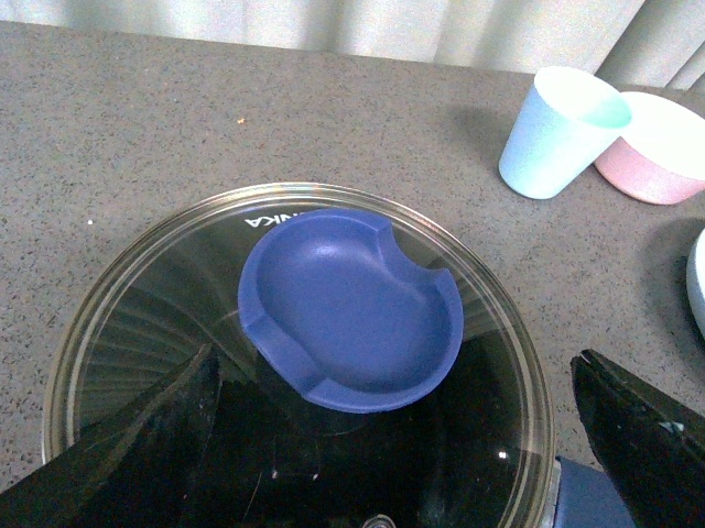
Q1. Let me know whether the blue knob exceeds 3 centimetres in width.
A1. Yes.

